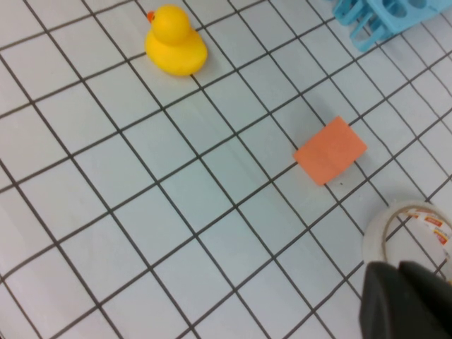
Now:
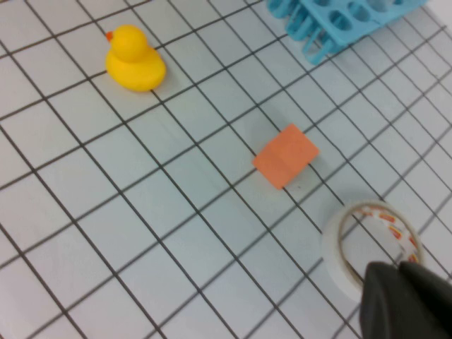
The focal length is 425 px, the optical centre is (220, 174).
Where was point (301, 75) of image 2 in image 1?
[348, 63]
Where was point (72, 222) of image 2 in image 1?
[108, 212]
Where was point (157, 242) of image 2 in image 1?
[193, 237]
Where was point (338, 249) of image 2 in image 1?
[382, 253]
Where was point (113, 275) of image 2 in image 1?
[148, 269]
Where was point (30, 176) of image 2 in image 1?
[67, 162]
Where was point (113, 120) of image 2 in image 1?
[151, 106]
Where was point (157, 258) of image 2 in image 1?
[193, 254]
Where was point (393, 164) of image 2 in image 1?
[441, 163]
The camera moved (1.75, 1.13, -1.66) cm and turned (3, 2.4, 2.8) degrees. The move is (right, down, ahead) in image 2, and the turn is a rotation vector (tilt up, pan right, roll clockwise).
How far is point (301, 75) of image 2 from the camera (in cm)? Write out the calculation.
In image 1: (348, 63)
Lens distortion: small
With the camera's turn undone = (348, 63) rotated by (-3, -2.4, -2.8) degrees = (322, 82)
Disparity in x = 322 - 301 = 21 px
Pixels from centre = 322 - 220 = 102 px
Depth = (focal length * move right - pixels from centre * move ahead) / disparity = (425 * 1.75 - 102 * (-1.66)) / 21 = (743.75 - (-169.32)) / 21 = 913.07 / 21 = 43.5 cm
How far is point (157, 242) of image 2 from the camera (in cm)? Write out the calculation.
In image 1: (193, 237)
Lens distortion: small
With the camera's turn undone = (193, 237) rotated by (-3, -2.4, -2.8) degrees = (178, 262)
Disparity in x = 178 - 157 = 21 px
Pixels from centre = 178 - 220 = -42 px
Depth = (focal length * move right - pixels from centre * move ahead) / disparity = (425 * 1.75 - (-42) * (-1.66)) / 21 = (743.75 - 69.72) / 21 = 674.03 / 21 = 32.1 cm
